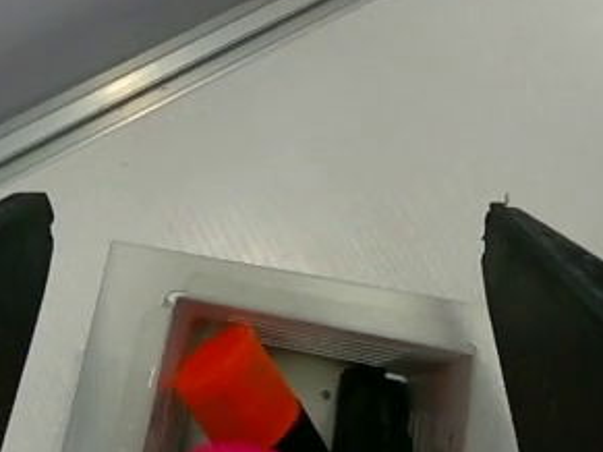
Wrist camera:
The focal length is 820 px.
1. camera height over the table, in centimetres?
roughly 32.8 centimeters
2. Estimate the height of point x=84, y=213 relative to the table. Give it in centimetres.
roughly 0.0 centimeters
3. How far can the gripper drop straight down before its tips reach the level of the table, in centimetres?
roughly 18.1 centimeters
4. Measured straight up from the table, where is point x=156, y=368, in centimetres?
roughly 12.9 centimeters
